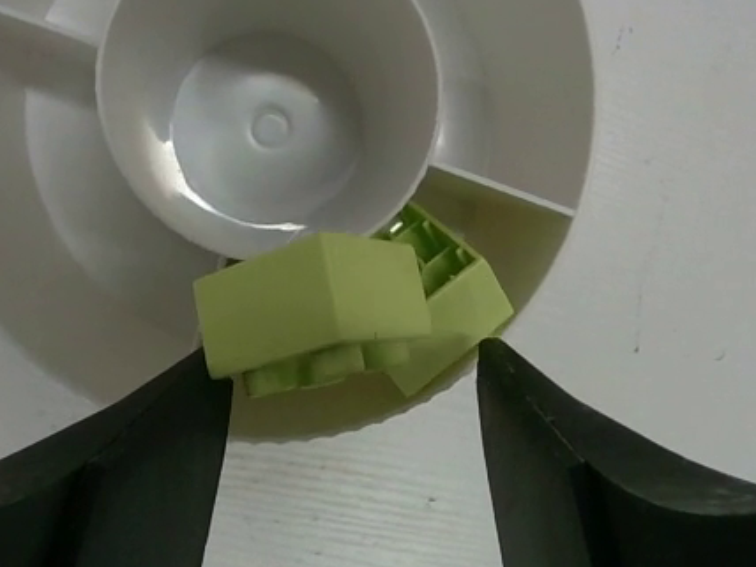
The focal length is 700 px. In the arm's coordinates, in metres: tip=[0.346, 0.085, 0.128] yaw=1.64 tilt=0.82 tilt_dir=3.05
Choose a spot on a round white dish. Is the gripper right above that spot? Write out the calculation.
Round white dish: at (516, 50)
Going straight down, the gripper lands at: (353, 356)
Error right in the image ≈ 0.047 m
Error up in the image ≈ 0.072 m
Image right, in the arm's axes = (cos(yaw), sin(yaw)) = (cos(1.64), sin(1.64)) = (-0.069, 0.998)
Image up, in the arm's axes = (-sin(yaw), cos(yaw)) = (-0.998, -0.069)
Move = error right · image right + error up · image up = 0.047 · (-0.069, 0.998) + 0.072 · (-0.998, -0.069) = (-0.075, 0.042) m
Goal = tip + move = (0.346, 0.085) + (-0.075, 0.042) = (0.271, 0.127) m
Distance to move = √((-0.075)² + 0.042²) = 0.086 m
Lined up (within 0.02 m)? 0.086 ≥ 0.02, so no
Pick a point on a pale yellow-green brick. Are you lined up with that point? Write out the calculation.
Pale yellow-green brick: at (313, 301)
Going straight down, the gripper lands at: (353, 356)
Error right in the image ≈ -0.010 m
Error up in the image ≈ 0.015 m
Image right, in the arm's axes = (cos(yaw), sin(yaw)) = (cos(1.64), sin(1.64)) = (-0.069, 0.998)
Image up, in the arm's axes = (-sin(yaw), cos(yaw)) = (-0.998, -0.069)
Move = error right · image right + error up · image up = -0.010 · (-0.069, 0.998) + 0.015 · (-0.998, -0.069) = (-0.014, -0.011) m
Goal = tip + move = (0.346, 0.085) + (-0.014, -0.011) = (0.332, 0.074) m
Distance to move = √((-0.014)² + (-0.011)²) = 0.018 m
Lined up (within 0.02 m)? 0.018 < 0.02, so yes
